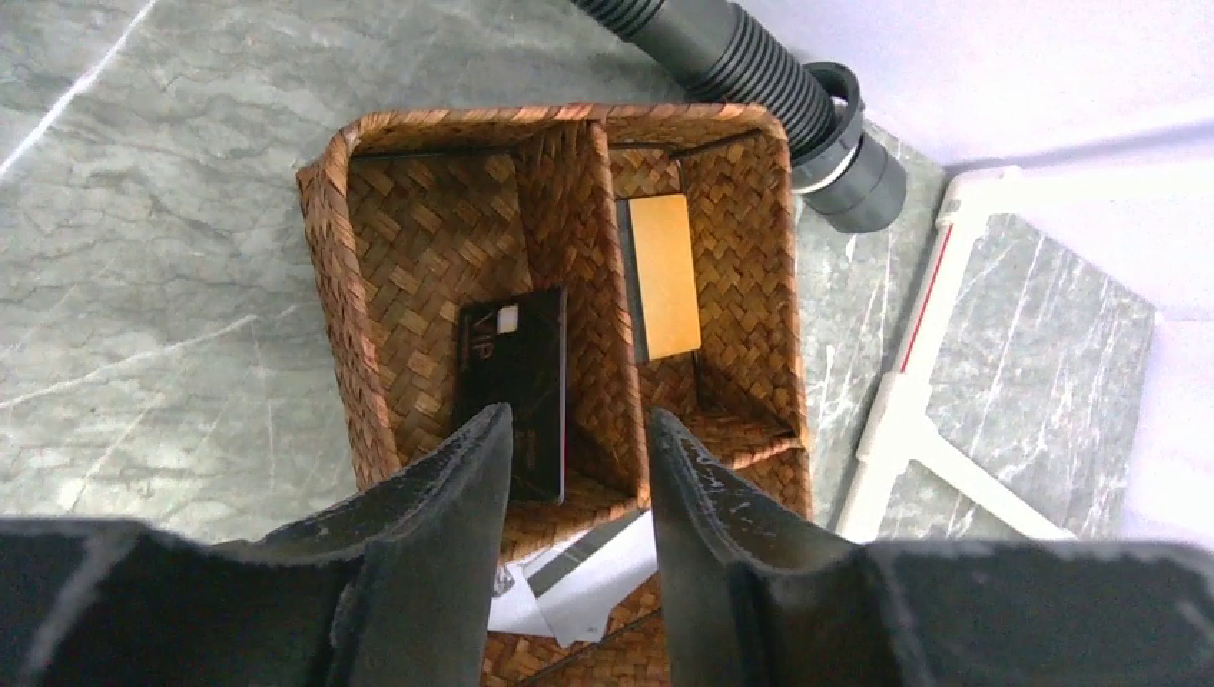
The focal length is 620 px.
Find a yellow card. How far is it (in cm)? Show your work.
Location: (664, 275)
Opposite edges: (651, 196), (669, 355)
Size in pixels = √((669 − 651)² + (355 − 196)²) = 160 px
True size ≈ 8.5 cm
Distance = focal length × true size ÷ size in pixels = 620 × 8.5 ÷ 160 = 32.9 cm
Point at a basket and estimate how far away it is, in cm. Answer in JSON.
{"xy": [344, 286], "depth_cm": 19.4}
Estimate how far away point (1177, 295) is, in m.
0.693
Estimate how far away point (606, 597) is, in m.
0.332
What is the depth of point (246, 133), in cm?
23.1
